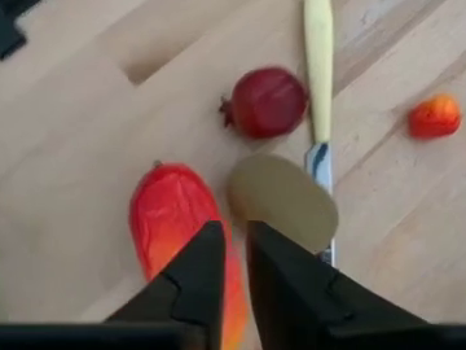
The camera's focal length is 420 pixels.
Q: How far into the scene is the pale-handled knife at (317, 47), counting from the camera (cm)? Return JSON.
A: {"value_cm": 28}
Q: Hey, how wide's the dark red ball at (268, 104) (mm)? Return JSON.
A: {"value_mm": 57}
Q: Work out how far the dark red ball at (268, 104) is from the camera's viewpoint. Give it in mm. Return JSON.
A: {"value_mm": 245}
